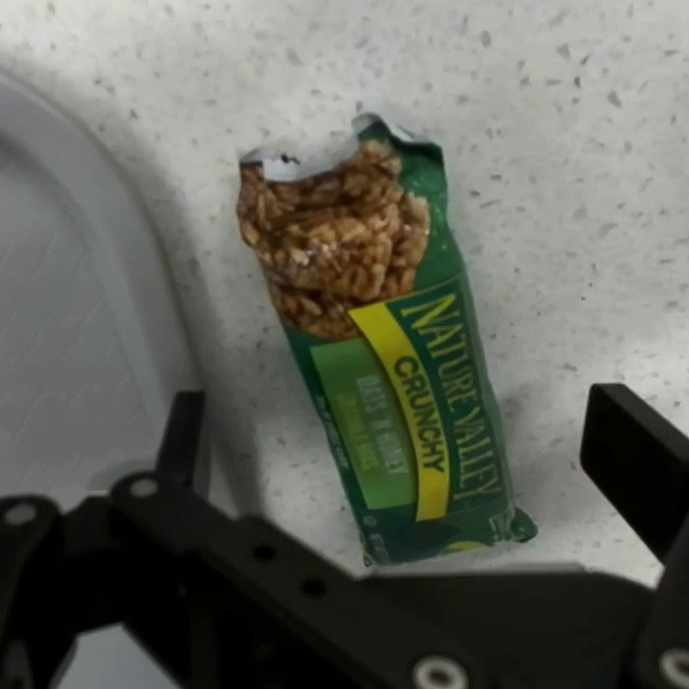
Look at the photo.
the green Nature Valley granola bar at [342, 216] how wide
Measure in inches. About 1.6 inches
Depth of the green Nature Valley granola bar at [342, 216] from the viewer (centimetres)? About 14.4 centimetres
